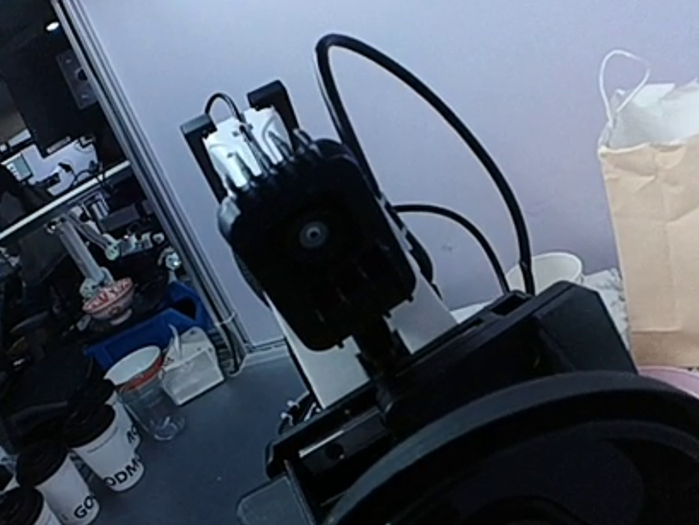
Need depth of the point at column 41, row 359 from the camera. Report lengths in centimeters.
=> 237 cm
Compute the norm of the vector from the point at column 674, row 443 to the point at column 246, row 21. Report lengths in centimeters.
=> 83 cm
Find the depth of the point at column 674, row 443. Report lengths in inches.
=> 3 in
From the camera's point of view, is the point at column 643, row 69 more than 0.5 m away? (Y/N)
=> Y
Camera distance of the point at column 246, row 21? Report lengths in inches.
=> 31 in
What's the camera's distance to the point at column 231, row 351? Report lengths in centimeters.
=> 100 cm
